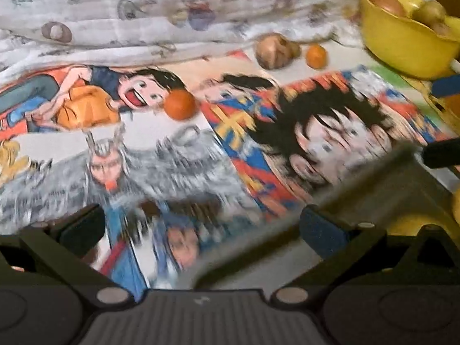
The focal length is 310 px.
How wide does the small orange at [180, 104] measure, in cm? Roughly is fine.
4 centimetres
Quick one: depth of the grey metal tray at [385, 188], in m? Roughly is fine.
0.25 metres
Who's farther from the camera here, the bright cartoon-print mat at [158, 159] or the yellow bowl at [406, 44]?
the yellow bowl
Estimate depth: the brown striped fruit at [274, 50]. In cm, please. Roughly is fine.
38 centimetres
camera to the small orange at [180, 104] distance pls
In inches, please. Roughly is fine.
12 inches
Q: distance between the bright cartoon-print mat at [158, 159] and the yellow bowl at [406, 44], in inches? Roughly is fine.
15 inches
